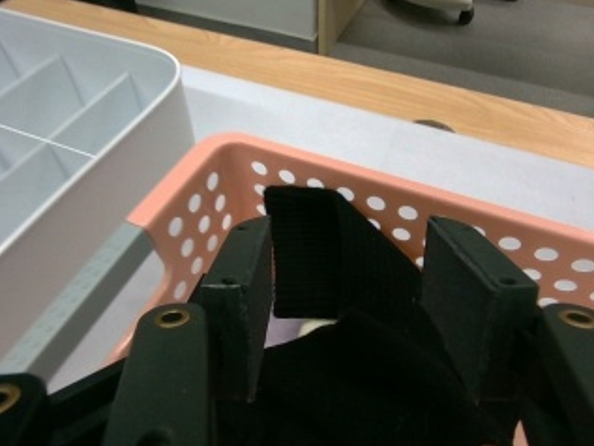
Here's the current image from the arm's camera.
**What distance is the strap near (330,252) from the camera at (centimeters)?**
18.6 cm.

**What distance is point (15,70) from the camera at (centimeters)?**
32.9 cm.

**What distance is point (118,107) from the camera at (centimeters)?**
28.1 cm.

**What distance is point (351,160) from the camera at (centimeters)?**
30.2 cm.

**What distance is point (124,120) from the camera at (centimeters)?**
28.9 cm.

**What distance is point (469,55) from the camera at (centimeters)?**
144.5 cm.

